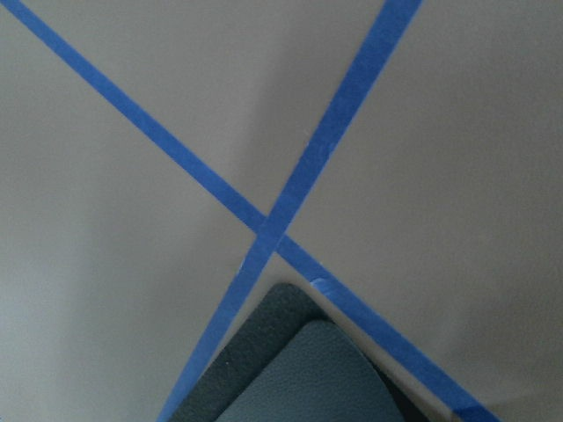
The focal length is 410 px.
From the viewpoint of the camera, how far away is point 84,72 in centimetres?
20.9

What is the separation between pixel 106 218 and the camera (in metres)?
0.228

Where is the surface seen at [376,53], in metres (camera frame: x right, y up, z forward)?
(0.030, 0.050, 0.128)

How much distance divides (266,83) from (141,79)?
0.070 m

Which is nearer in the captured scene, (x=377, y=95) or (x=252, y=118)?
(x=377, y=95)

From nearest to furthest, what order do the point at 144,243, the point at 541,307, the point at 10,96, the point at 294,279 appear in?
the point at 541,307, the point at 294,279, the point at 144,243, the point at 10,96

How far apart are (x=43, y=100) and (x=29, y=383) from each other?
0.248 meters

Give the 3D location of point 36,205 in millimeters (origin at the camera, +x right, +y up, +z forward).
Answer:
(-161, 3, 267)

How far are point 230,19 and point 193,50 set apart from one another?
22 millimetres

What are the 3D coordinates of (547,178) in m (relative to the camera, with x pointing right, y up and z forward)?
(0.073, 0.009, 0.112)

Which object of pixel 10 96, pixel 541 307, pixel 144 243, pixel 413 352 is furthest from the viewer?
pixel 10 96

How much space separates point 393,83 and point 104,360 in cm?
24.8

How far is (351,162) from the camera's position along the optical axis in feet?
0.465

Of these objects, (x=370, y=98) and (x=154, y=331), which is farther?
(x=154, y=331)

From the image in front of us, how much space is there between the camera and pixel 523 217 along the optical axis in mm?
117

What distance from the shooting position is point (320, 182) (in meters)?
0.150

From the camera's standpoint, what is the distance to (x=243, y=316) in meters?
0.187

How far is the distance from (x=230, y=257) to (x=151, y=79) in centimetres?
8.8

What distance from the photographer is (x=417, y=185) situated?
0.431 feet

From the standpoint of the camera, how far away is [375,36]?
127mm

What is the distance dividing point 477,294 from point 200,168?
12.0 centimetres

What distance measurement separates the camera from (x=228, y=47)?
15.8 cm

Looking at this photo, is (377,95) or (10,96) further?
(10,96)
